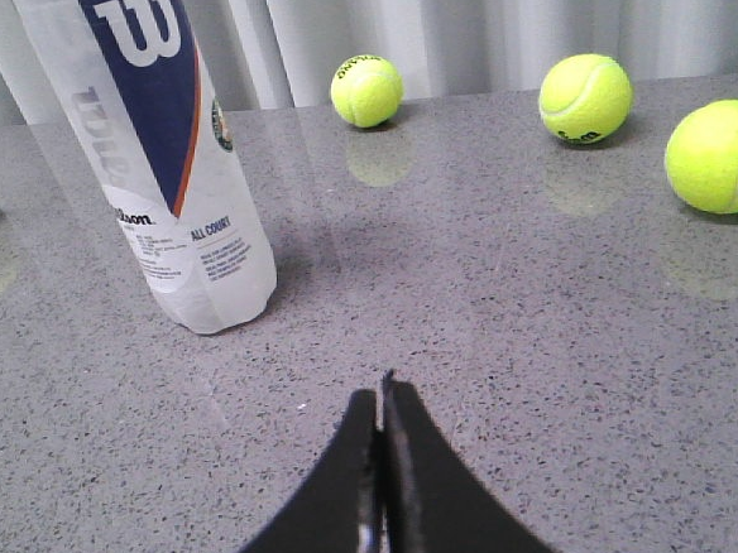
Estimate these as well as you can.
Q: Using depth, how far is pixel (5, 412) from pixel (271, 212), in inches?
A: It comes to 8.9 in.
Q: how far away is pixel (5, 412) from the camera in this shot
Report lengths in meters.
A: Around 0.354 m.
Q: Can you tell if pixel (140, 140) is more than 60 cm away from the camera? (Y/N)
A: N.
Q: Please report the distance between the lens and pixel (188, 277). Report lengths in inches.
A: It's about 13.2 in away.
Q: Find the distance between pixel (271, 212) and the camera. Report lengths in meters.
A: About 0.495 m.
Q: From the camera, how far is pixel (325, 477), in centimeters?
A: Roughly 8.3 cm from the viewpoint.
